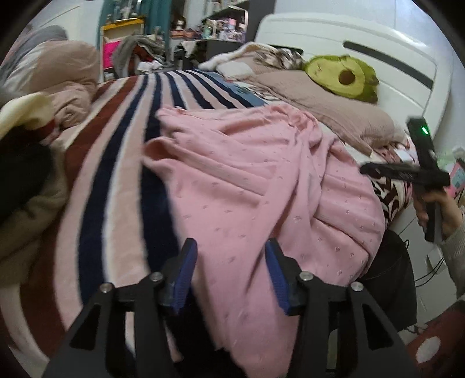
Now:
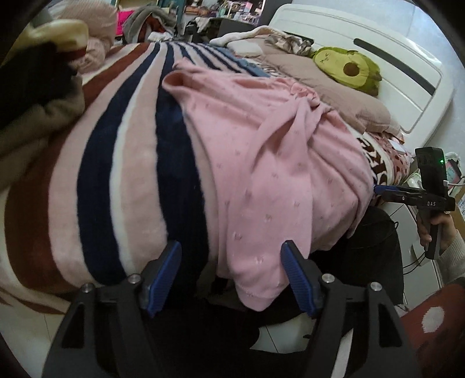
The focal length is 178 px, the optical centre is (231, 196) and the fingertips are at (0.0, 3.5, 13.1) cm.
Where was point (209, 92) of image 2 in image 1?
[195, 163]
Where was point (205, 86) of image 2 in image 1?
[189, 155]
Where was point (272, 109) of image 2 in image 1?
[271, 166]
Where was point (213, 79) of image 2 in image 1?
[199, 137]
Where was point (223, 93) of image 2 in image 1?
[210, 163]
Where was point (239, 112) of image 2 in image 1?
[231, 188]
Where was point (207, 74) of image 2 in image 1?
[192, 131]
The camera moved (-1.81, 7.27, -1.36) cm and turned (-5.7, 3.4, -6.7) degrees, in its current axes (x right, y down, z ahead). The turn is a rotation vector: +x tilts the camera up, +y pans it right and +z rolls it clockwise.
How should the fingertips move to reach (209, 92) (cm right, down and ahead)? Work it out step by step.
Same point in image 1: (195, 163)
Lens distortion: too large to triangulate
Depth ≈ 20.2 cm
Right of the camera ≈ -2.8 cm
Down from the camera ≈ -13.4 cm
From the fingertips = (right, down, depth) − fingertips = (-2.8, -13.4, 20.2) − (0.0, 3.5, 13.1) = (-2.8, -16.9, 7.1) cm
Between the fingers? no
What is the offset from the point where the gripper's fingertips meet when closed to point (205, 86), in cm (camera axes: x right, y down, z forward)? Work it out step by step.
Same point in image 1: (189, 155)
Lens distortion: too large to triangulate
Depth ≈ 20.0 cm
Right of the camera ≈ -3.3 cm
Down from the camera ≈ -14.4 cm
From the fingertips = (right, down, depth) − fingertips = (-3.3, -14.4, 20.0) − (0.0, 3.5, 13.1) = (-3.3, -17.9, 6.9) cm
Between the fingers? no
